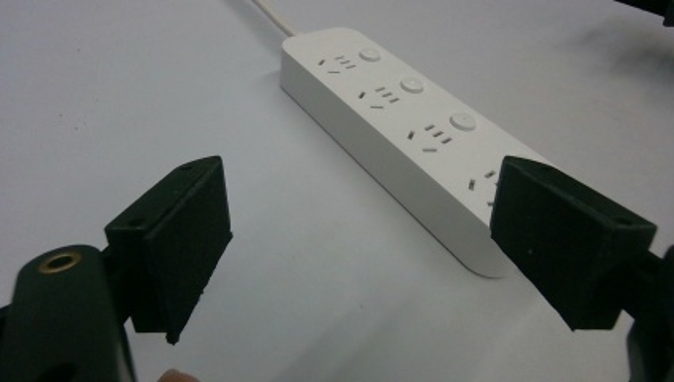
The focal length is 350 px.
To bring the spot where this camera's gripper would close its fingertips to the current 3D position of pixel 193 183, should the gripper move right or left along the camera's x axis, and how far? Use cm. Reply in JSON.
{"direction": "left", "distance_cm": 4.5}

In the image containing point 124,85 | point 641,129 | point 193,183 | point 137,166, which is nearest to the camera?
point 193,183

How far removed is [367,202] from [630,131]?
0.23 m

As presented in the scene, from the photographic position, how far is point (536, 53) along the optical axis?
34.9 cm

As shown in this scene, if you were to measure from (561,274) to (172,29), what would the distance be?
33.5 cm

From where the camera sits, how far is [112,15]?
0.30 m

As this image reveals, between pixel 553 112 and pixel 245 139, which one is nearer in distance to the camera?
pixel 245 139

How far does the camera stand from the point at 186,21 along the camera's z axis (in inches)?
12.25

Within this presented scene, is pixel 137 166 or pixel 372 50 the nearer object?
pixel 137 166

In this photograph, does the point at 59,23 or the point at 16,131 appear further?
the point at 59,23

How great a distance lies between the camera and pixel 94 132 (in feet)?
0.68

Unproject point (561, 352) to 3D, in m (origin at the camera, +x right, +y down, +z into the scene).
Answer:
(0.097, 0.070, 0.148)

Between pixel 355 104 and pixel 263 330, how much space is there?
0.424ft

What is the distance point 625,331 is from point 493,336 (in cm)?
6.4

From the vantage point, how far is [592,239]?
0.226ft

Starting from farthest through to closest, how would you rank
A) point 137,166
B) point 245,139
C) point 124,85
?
point 124,85
point 245,139
point 137,166

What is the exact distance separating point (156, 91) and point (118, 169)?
0.08 meters

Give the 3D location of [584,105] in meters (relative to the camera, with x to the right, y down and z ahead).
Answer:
(0.210, -0.073, 0.291)

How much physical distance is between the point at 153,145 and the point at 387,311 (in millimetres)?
162

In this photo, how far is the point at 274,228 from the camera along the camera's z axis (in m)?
0.17

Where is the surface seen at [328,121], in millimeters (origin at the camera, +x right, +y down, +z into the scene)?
(-6, -45, 222)

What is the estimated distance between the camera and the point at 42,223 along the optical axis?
0.16 metres

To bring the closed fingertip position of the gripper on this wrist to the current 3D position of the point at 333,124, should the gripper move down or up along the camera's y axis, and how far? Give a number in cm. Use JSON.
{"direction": "up", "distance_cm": 4.4}

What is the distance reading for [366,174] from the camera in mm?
208

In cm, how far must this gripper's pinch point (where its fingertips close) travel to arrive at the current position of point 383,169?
8.5

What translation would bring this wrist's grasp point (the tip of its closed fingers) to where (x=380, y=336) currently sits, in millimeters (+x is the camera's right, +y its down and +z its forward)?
(8, 59, 33)

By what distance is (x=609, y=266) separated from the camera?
2.66 inches
